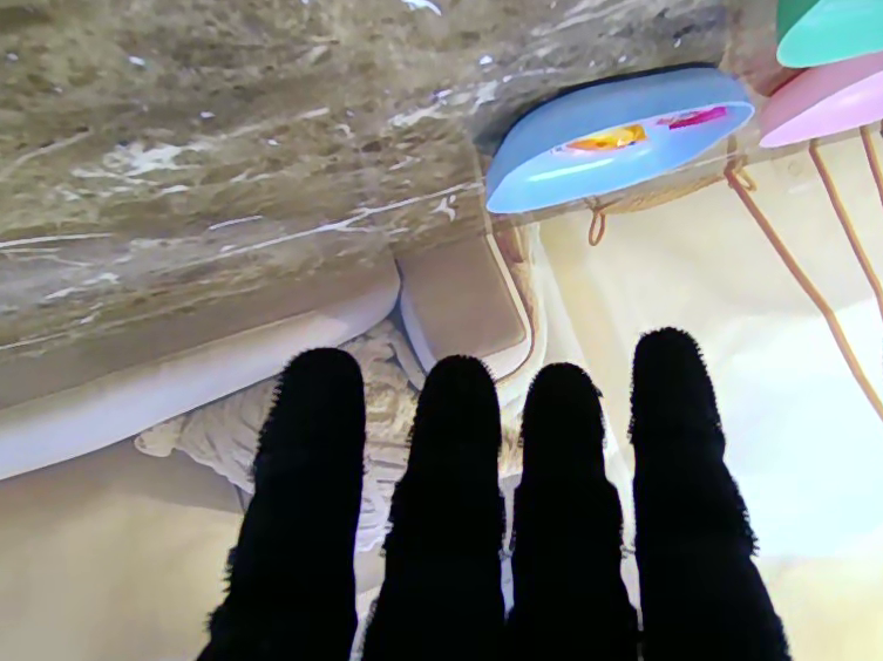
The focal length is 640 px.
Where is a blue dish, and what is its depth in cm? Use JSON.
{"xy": [688, 103], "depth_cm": 27.8}
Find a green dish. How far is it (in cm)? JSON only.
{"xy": [865, 4], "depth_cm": 23.5}
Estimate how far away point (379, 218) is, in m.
0.400
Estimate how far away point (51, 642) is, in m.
0.463
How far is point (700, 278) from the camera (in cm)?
67.0
